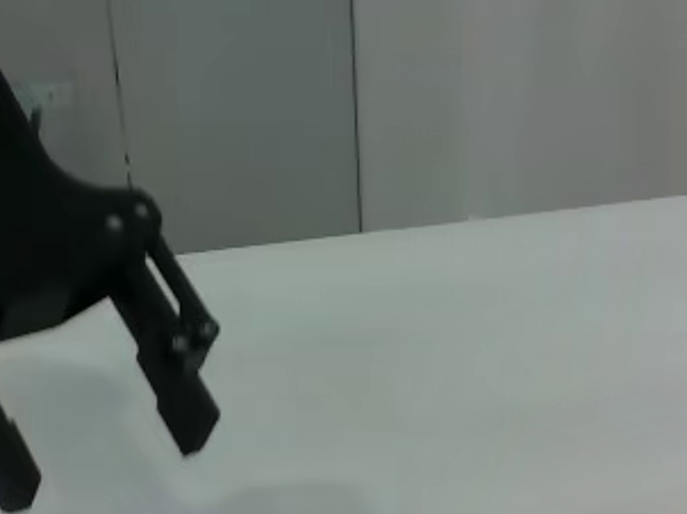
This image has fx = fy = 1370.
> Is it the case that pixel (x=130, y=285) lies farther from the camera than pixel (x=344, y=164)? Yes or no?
No
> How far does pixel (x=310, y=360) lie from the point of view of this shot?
65 centimetres
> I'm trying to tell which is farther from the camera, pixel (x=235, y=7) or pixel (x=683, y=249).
Pixel (x=235, y=7)
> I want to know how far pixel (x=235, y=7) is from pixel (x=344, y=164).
29 centimetres
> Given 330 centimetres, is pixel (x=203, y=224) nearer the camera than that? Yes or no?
Yes
